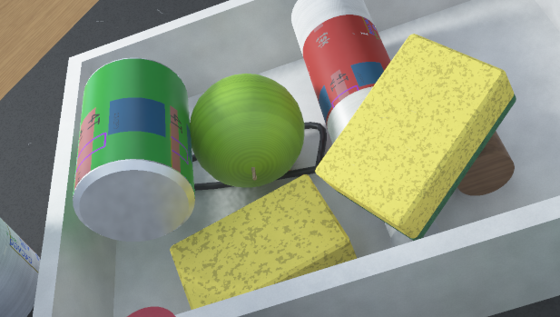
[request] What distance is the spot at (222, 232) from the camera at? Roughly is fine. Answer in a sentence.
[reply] The spot at (222, 232) is at a depth of 0.44 m.
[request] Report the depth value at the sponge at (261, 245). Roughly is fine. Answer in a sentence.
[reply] The range from the camera to the sponge at (261, 245) is 0.43 m.
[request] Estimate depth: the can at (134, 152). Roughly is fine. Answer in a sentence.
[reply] The depth of the can at (134, 152) is 0.40 m.
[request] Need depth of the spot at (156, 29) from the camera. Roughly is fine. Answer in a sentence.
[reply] The image puts the spot at (156, 29) at a depth of 0.57 m.
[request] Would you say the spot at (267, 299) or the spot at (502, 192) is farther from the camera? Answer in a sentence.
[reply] Between the spot at (502, 192) and the spot at (267, 299), the one that lies farther from the camera is the spot at (502, 192).
